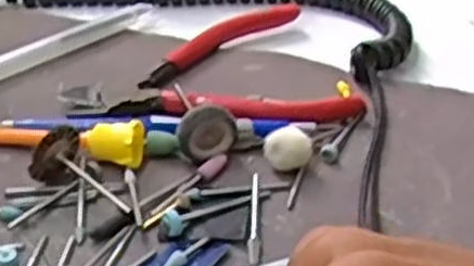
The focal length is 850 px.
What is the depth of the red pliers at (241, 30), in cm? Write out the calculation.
Opposite edges: (113, 105), (362, 114)
Actual span across the view ≈ 11.1 cm
Span in pixels = √((362 − 113)² + (114 − 105)²) = 249 px
Depth = focal length × actual span / span in pixels = 850 × 11.1 / 249 = 37.9 cm
